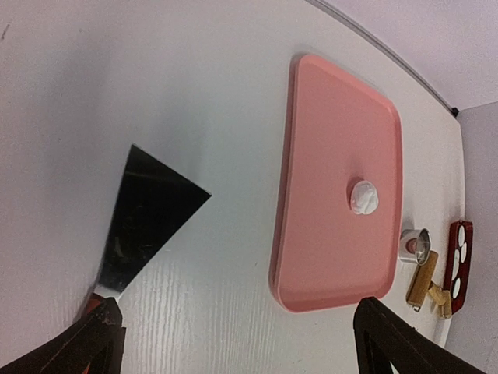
Q: lateral offset of the pink board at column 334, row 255 from the end effector's fingertips.
A: 4.4 inches right
Q: How far ahead of the fingertips is the pink board, measured along the gripper's pointing direction?
A: Approx. 6.8 inches
